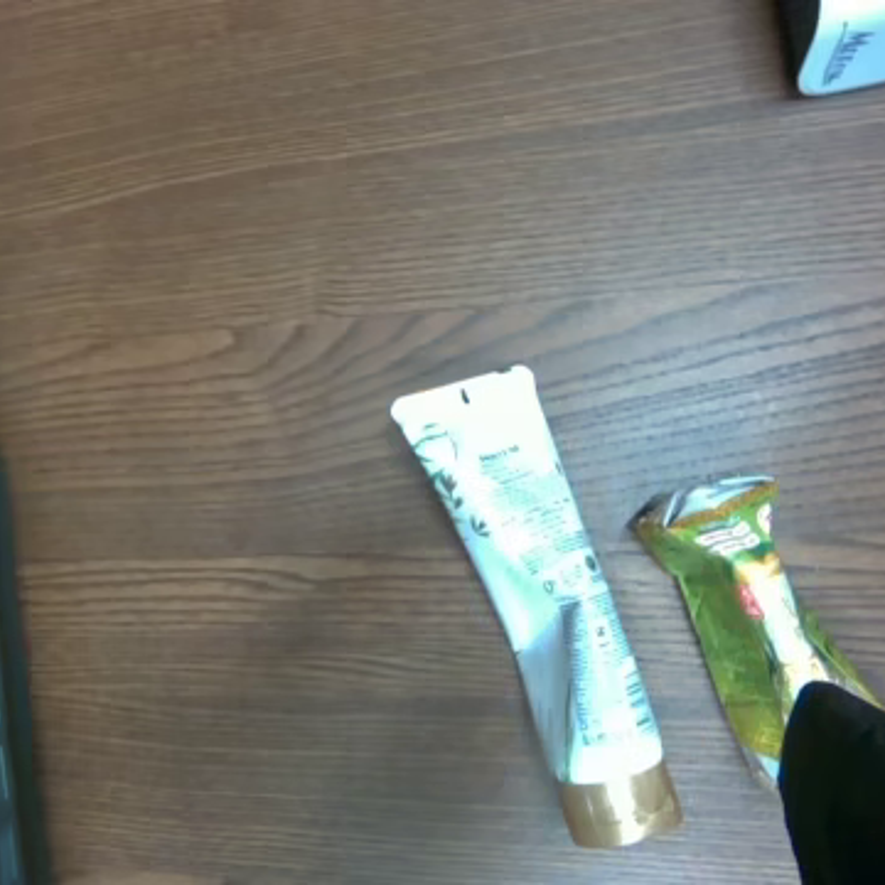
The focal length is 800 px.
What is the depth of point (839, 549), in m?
0.361
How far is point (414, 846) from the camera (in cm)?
38.7
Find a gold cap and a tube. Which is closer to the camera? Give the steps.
Gold cap: at (623, 812), depth ≈ 32.6 cm
Tube: at (475, 426), depth ≈ 37.3 cm
Depths: 32.6 < 37.3
Closer: gold cap
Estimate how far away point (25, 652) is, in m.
0.442
